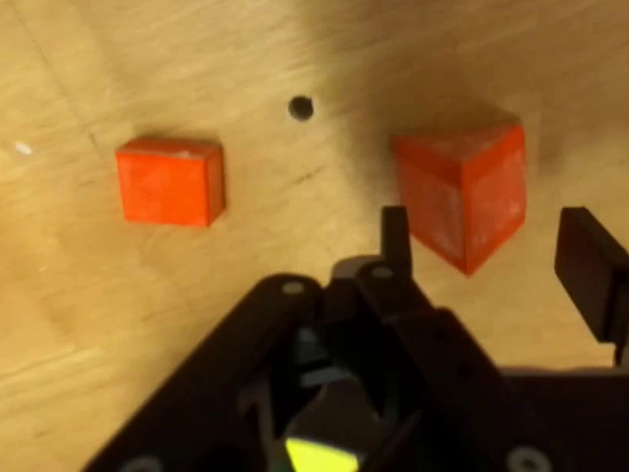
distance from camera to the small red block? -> 7.9 inches.
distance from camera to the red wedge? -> 6.7 inches.
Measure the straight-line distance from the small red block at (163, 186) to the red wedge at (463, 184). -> 4.2 inches.
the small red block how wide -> 1.4 inches.
